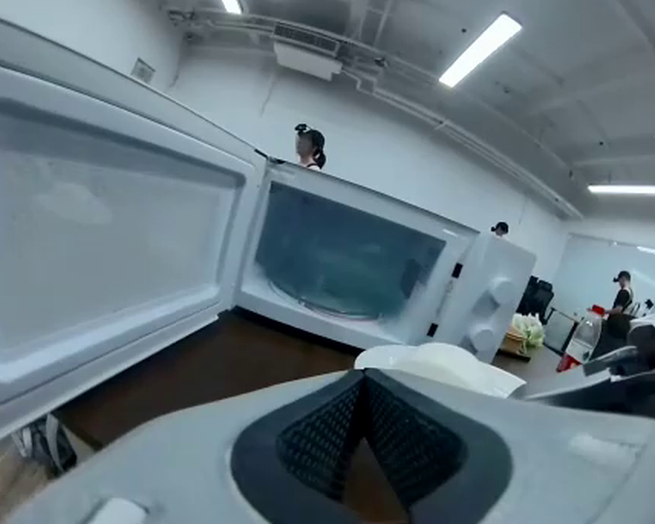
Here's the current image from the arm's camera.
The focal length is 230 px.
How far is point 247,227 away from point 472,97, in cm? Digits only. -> 389
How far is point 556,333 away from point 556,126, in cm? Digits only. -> 386
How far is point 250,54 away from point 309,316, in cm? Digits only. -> 462
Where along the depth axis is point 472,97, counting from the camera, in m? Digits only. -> 2.52
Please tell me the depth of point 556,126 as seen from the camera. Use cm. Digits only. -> 233
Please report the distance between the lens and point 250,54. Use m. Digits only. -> 3.05
